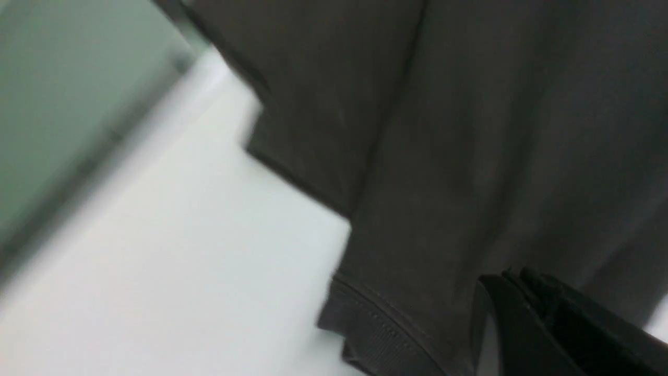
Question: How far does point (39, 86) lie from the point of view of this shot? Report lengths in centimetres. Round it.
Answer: approximately 26 centimetres

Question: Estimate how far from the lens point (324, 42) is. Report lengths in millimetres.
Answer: approximately 244 millimetres

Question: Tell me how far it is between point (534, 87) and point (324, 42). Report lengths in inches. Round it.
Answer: approximately 4 inches

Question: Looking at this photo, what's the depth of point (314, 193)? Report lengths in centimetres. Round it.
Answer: approximately 25 centimetres

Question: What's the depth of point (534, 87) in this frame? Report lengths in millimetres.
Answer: approximately 232 millimetres

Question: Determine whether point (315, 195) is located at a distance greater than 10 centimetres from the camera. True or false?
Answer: true

